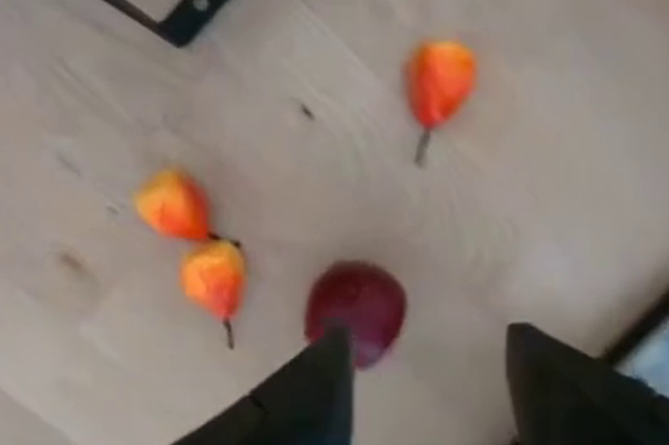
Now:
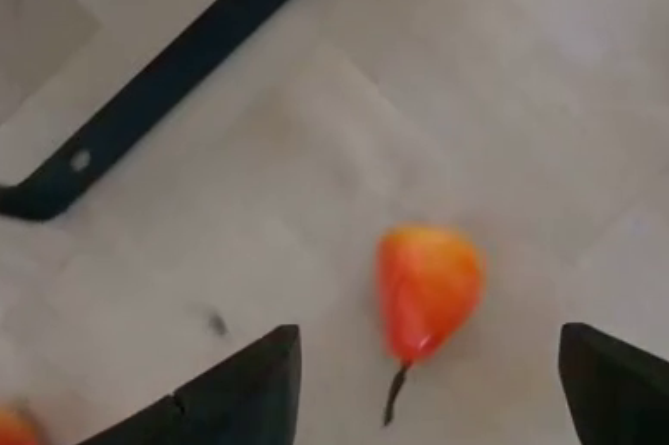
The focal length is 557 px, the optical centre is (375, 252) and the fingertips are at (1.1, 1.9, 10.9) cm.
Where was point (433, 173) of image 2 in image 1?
[442, 7]
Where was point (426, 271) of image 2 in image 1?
[444, 71]
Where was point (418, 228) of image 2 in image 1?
[438, 45]
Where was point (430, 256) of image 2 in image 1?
[445, 64]
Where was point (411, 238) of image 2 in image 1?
[434, 53]
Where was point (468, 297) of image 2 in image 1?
[468, 86]
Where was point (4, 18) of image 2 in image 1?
out of view
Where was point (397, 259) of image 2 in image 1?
[425, 67]
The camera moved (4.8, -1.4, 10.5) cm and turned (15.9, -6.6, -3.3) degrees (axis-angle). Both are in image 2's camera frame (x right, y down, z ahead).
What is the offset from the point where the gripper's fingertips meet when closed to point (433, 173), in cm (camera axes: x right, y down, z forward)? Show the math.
Match in image 1: (442, 7)
Lens distortion: small
Without the rotation = (442, 7) rotated by (-15.9, 6.6, 3.3) degrees = (510, 178)
Shift in x = 510 − 433 = 77 px
Pixels from centre = 510 − 375 = 135 px
Depth = (focal length × move right − pixels from centre × move ahead) / shift = (557 × 4.8 − 135 × 10.5) / 77 = (2673.6 − 1417.5) / 77 = 1256.1 / 77 = 16.3 cm
Right of the camera = (x − centre x) × depth / focal length = (433 − 375) × 16.3 / 557 = 1.7 cm
Down from the camera = (y − centre y) × depth / focal length = (173 − 252) × 16.3 / 557 = -2.3 cm
From the fingertips = (right, down, depth) − fingertips = (1.7, -2.3, 16.3) − (1.1, 1.9, 10.9) = (0.6, -4.2, 5.4) cm
Between the fingers? no
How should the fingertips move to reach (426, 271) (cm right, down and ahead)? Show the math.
Match in image 1: (444, 71)
Lens distortion: small
Without the rotation = (444, 71) rotated by (-15.9, 6.6, 3.3) degrees = (512, 235)
Shift in x = 512 − 426 = 86 px
Pixels from centre = 512 − 375 = 137 px
Depth = (focal length × move right − pixels from centre × move ahead) / shift = (557 × 4.8 − 137 × 10.5) / 86 = (2673.6 − 1438.5) / 86 = 1235.1 / 86 = 14.4 cm
Right of the camera = (x − centre x) × depth / focal length = (426 − 375) × 14.4 / 557 = 1.3 cm
Down from the camera = (y − centre y) × depth / focal length = (271 − 252) × 14.4 / 557 = 0.5 cm
From the fingertips = (right, down, depth) − fingertips = (1.3, 0.5, 14.4) − (1.1, 1.9, 10.9) = (0.2, -1.4, 3.5) cm
Between the fingers? no
